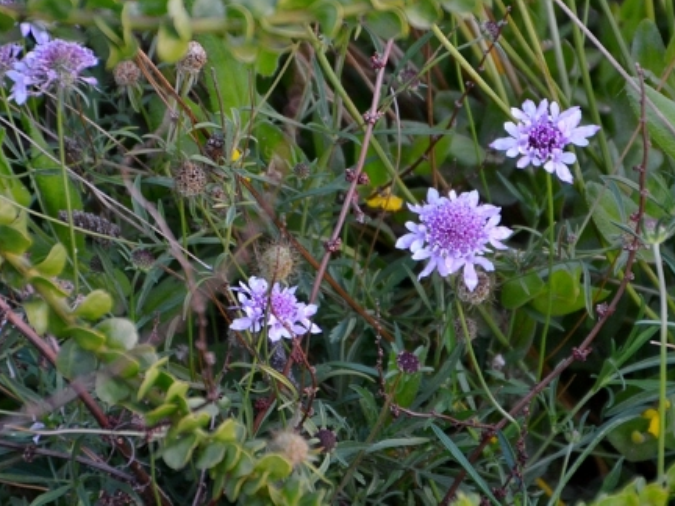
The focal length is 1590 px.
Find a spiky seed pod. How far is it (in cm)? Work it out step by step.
Position in the image: (92, 224)
Edges: (58, 213), (121, 235)
Size in pixels = √((121 - 58)² + (235 - 213)²) = 67 px
Real size ≈ 2.4 cm
Distance = focal length · real size / size in pixels = 1590 · 2.4 / 67 = 57.0 cm
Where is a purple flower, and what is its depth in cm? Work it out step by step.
Position in the image: (453, 235)
Edges: (400, 238), (510, 235)
Size in pixels = √((510 - 400)² + (238 - 235)²) = 110 px
Real size ≈ 3.8 cm
Distance = focal length · real size / size in pixels = 1590 · 3.8 / 110 = 54.9 cm
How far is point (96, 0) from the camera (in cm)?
42.0
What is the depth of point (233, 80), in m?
0.623
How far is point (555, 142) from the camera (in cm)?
56.1
